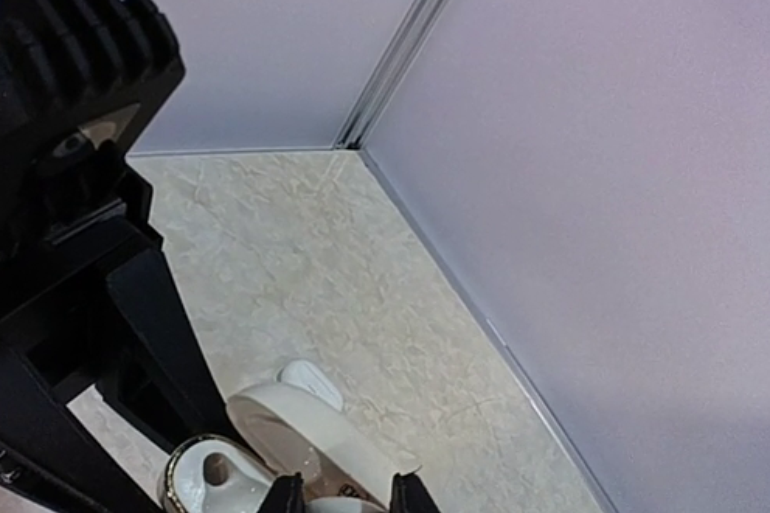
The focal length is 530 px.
The open case seen at (x=215, y=481) lies roughly 3.0 cm from the fingertips.
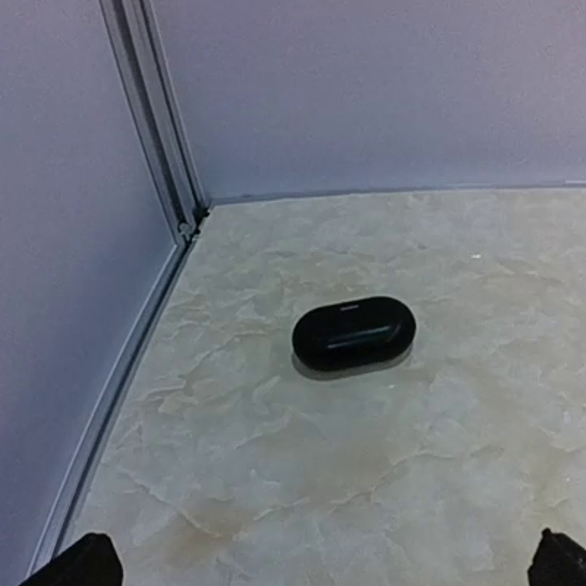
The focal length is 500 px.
The black case seen at (x=353, y=333) lies roughly 17.5 cm from the fingertips.
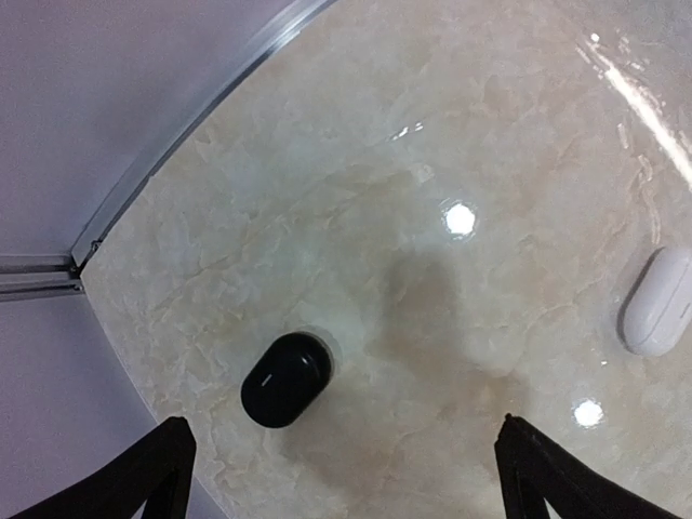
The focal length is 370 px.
The closed black case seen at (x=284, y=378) lies roughly 11.4 cm from the fingertips.
